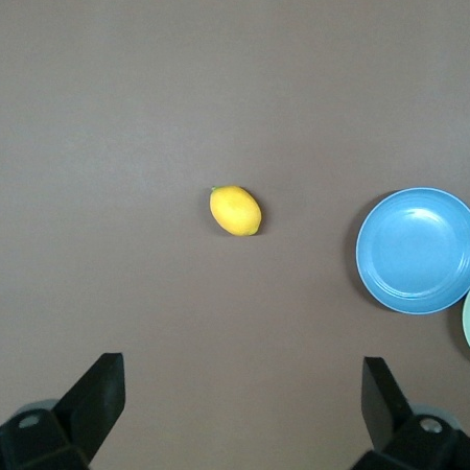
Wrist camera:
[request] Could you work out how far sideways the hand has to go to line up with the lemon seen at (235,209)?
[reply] 4.0 centimetres left to line up with the lemon seen at (235,209).
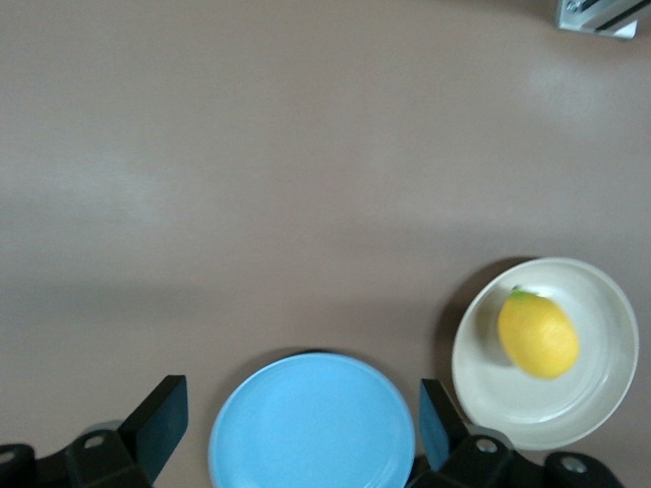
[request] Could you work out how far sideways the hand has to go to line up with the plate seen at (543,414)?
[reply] 23.6 centimetres right to line up with the plate seen at (543,414).
